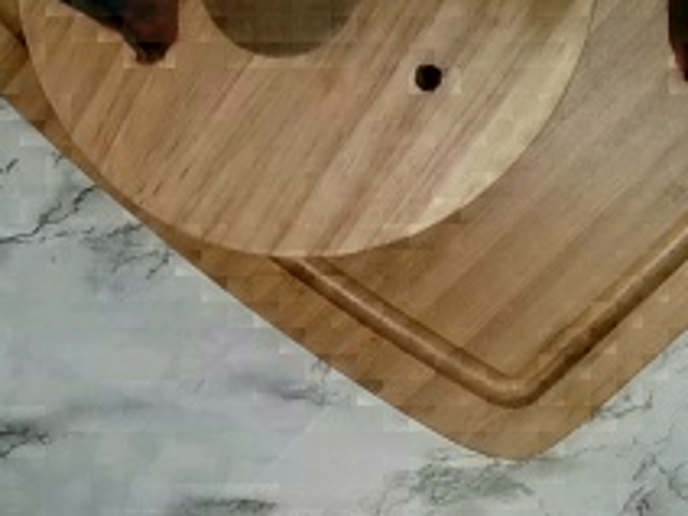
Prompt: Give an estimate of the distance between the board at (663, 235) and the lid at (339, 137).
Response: 9.7 cm

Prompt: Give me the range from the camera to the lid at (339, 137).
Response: 24.9 cm

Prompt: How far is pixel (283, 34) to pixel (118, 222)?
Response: 13.7 cm

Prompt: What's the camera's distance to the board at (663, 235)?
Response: 28.4 cm

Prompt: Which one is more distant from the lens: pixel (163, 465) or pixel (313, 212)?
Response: pixel (163, 465)

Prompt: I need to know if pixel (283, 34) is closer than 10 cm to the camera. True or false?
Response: false

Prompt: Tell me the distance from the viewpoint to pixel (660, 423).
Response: 31.9 cm

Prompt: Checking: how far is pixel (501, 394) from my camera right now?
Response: 29.6 cm

